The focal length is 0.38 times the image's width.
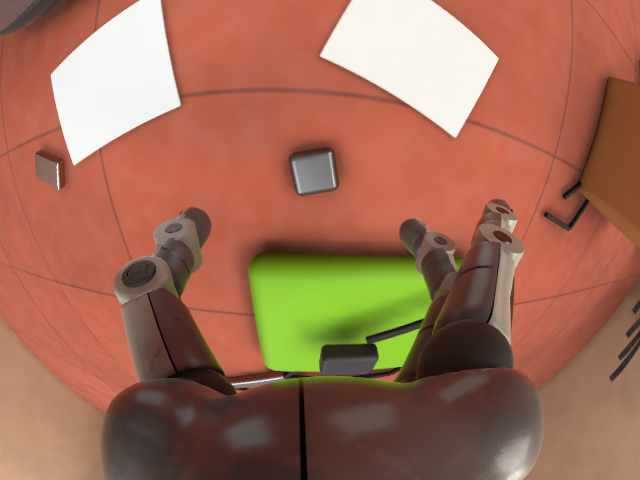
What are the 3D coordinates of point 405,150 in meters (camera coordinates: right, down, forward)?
(0.098, -0.103, 0.257)

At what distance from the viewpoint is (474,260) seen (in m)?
0.072

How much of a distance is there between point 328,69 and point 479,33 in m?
0.195

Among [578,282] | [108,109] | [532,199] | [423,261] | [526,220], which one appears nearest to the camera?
[423,261]

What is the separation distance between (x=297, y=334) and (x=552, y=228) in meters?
0.519

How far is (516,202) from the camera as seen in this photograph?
0.297m

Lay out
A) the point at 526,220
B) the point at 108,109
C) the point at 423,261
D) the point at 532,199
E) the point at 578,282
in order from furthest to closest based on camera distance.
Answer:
1. the point at 578,282
2. the point at 526,220
3. the point at 532,199
4. the point at 108,109
5. the point at 423,261

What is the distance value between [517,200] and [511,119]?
13.1 centimetres

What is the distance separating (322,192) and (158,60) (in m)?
0.247

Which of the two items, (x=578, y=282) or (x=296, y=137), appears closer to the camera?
(x=296, y=137)

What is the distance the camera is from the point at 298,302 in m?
0.312

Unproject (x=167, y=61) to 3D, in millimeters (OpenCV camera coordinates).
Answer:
(-164, -192, 179)

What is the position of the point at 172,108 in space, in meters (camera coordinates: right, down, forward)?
(-0.163, -0.145, 0.210)

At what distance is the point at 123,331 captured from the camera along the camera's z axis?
444 millimetres

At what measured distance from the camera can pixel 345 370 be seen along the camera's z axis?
12.21 inches

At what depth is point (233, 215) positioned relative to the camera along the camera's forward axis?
294 millimetres

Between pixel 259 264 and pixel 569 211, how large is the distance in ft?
1.908

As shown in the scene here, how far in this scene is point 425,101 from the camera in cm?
22.1

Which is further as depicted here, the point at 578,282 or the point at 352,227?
the point at 578,282

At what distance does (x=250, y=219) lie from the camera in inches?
11.74

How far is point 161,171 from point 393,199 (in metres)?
0.293

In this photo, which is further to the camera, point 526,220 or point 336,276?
point 526,220

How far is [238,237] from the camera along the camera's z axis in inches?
12.28
